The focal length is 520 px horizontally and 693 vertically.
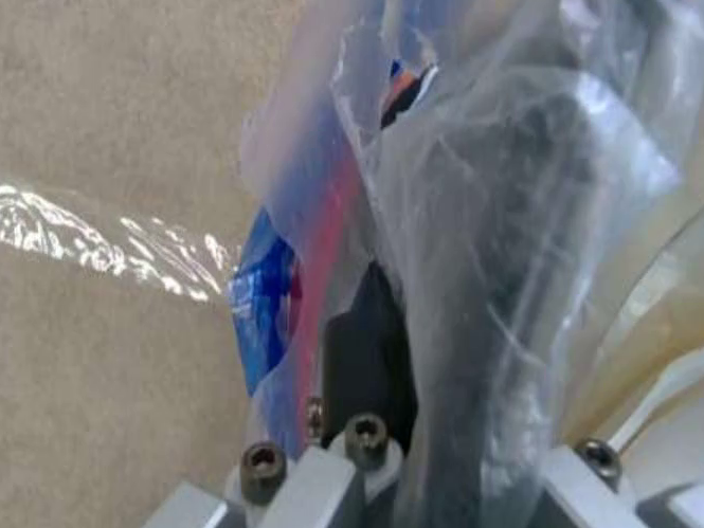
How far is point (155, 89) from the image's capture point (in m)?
0.452

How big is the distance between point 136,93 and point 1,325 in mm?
178

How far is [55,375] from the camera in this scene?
0.399 m

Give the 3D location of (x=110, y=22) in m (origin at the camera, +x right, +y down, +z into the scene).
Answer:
(-0.208, -0.155, 0.447)

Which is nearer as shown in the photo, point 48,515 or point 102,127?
point 48,515

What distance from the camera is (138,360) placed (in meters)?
0.420

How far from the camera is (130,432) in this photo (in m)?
0.410

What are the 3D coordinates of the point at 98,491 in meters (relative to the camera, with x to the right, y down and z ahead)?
(-0.201, 0.135, 0.397)

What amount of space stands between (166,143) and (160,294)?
0.100 m

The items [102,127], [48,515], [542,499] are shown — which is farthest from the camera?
[102,127]

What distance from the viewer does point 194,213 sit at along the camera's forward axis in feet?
1.476

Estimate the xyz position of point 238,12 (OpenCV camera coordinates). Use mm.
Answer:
(-105, -174, 484)

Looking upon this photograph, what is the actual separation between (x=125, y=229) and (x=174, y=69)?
0.379ft

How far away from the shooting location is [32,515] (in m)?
0.380

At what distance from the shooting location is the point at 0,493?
376 millimetres

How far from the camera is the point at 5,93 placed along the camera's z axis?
16.28 inches

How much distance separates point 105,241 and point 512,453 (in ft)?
1.360

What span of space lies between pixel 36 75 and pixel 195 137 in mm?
130

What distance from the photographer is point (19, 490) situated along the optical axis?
380 millimetres

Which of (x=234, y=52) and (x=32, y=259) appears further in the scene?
(x=234, y=52)

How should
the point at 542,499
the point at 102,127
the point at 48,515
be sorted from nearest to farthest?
the point at 542,499, the point at 48,515, the point at 102,127

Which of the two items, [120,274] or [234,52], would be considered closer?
[120,274]

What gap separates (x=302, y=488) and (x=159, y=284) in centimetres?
38.4
